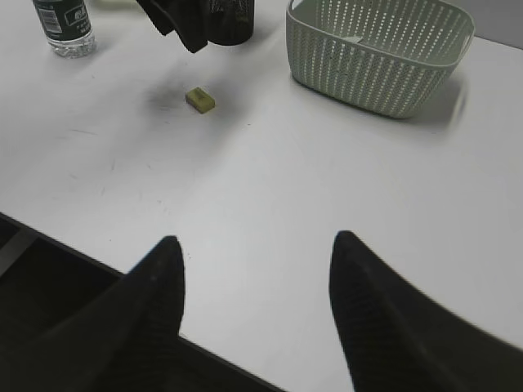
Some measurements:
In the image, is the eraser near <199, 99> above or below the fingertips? above
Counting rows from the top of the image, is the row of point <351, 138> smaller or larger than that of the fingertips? smaller
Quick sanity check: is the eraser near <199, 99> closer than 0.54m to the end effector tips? yes
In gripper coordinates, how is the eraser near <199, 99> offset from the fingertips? left 0.064m, down 0.037m and forward 0.381m
